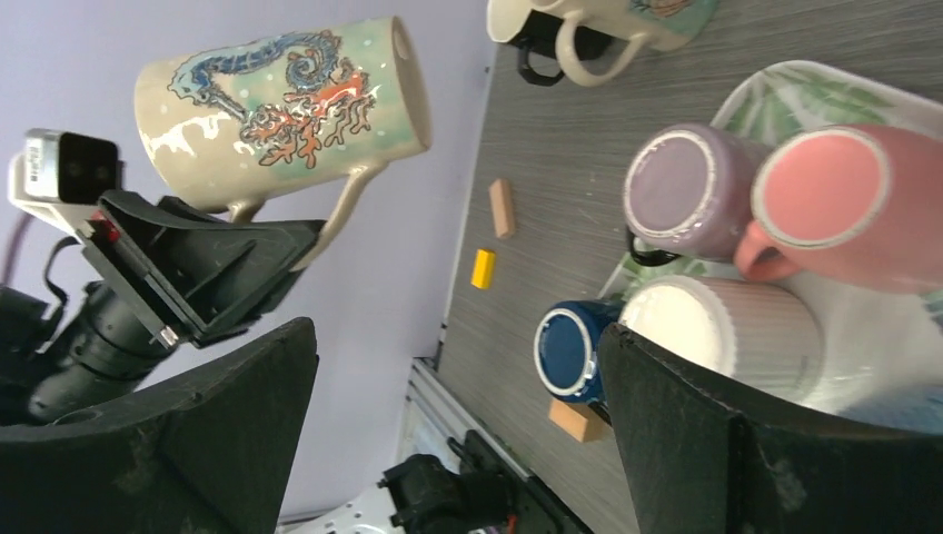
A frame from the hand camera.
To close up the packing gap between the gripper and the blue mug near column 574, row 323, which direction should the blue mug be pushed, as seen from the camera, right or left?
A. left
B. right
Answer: A
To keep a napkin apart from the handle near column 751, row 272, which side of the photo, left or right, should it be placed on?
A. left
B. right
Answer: A
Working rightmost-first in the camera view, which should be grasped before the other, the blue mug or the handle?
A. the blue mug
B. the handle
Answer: B
